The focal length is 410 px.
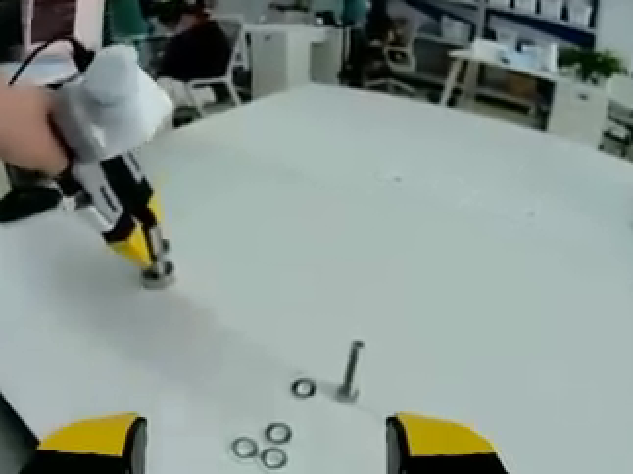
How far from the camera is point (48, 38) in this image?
704 millimetres

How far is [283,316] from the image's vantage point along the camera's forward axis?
0.38 m

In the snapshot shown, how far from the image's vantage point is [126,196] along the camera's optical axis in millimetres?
362

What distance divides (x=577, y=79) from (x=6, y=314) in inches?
141.83

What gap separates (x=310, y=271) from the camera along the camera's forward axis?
0.44 m

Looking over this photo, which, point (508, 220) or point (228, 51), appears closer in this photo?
point (508, 220)

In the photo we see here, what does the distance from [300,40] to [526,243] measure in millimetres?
3627

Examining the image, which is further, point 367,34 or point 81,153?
point 367,34

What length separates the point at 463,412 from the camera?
29.5 cm

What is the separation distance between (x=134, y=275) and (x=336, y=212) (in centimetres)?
27.3

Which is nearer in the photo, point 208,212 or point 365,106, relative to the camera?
point 208,212

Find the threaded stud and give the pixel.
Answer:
(347, 363)

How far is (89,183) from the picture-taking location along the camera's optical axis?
0.940 feet

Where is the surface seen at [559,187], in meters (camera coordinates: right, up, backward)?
(0.471, 0.093, -0.694)

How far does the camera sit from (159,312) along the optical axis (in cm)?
37.1

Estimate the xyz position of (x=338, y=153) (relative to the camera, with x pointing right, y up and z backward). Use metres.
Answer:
(0.041, 0.150, -0.742)

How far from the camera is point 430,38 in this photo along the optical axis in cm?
474.8

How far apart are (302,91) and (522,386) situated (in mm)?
1073
